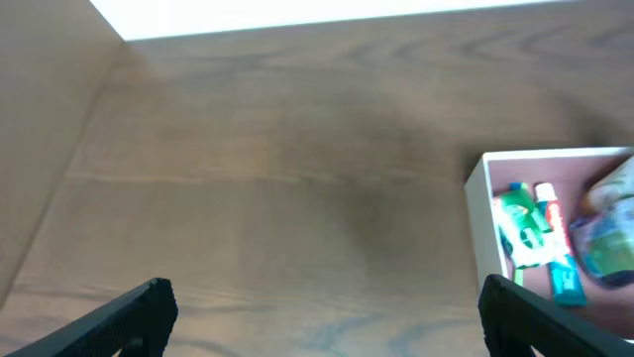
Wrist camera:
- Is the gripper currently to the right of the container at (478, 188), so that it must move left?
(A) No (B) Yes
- A
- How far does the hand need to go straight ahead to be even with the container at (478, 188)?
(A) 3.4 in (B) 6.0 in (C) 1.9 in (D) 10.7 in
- D
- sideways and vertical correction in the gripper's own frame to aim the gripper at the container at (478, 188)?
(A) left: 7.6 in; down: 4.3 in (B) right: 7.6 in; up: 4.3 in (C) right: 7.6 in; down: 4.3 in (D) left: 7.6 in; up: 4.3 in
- C
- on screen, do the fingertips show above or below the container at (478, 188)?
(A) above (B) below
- B
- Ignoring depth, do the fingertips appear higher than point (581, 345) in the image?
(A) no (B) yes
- B
